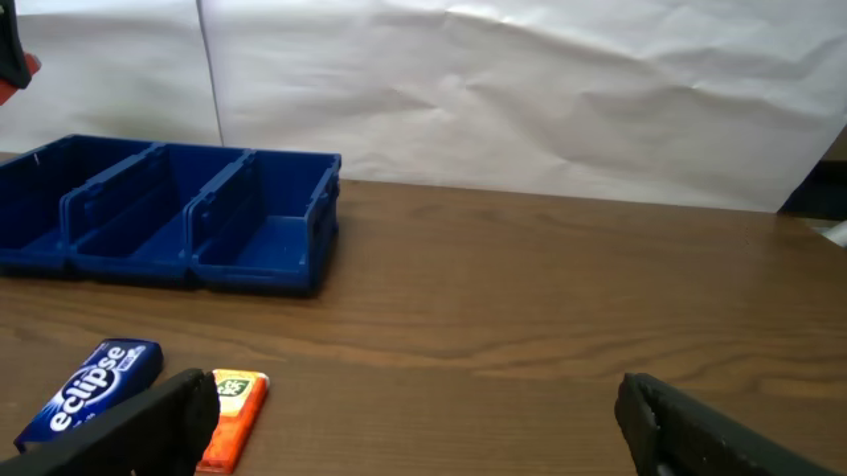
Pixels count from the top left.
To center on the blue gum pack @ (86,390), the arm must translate left.
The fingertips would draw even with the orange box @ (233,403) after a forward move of 11 centimetres.
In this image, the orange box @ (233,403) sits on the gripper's left.
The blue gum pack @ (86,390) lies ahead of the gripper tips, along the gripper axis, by 11 centimetres.
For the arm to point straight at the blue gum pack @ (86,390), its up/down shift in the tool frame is 12 centimetres down.
